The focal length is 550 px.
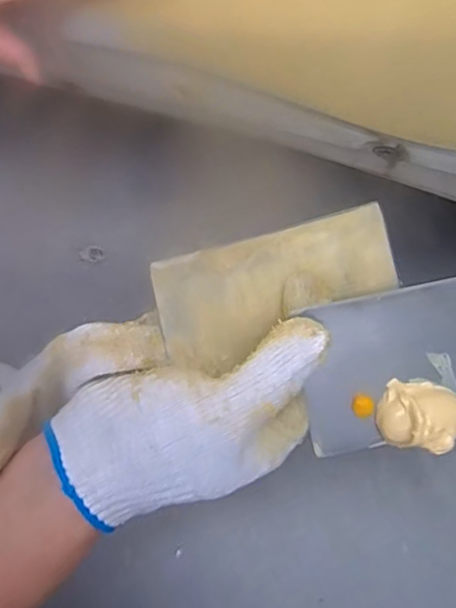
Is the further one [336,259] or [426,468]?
[426,468]

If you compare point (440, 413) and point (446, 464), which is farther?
point (446, 464)

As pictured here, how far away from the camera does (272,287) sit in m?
0.290

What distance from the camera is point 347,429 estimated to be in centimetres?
29.7

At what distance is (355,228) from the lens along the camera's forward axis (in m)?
0.300

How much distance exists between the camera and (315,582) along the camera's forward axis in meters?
0.605

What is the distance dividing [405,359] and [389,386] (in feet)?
0.052

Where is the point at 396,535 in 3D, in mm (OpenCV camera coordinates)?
(164, 222, 639)

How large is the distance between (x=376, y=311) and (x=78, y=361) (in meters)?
0.154

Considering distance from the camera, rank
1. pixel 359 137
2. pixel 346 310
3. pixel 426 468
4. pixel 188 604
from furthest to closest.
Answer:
pixel 426 468 → pixel 188 604 → pixel 359 137 → pixel 346 310

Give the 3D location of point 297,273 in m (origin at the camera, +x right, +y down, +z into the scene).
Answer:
(0.035, -0.019, 0.294)

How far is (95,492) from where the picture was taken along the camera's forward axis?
0.867ft

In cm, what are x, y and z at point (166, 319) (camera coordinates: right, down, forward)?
(-3.1, 0.5, 27.3)

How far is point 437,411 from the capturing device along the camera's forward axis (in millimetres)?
287

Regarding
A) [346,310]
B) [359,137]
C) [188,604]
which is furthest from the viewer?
[188,604]

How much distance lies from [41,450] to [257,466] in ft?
0.355

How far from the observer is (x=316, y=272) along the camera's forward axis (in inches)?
11.82

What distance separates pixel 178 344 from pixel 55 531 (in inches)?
3.88

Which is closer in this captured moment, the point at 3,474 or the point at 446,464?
the point at 3,474

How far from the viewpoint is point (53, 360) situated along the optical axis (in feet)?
1.006

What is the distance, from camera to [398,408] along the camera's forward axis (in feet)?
0.946

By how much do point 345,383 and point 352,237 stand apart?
0.075 metres

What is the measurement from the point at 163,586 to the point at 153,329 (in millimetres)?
412
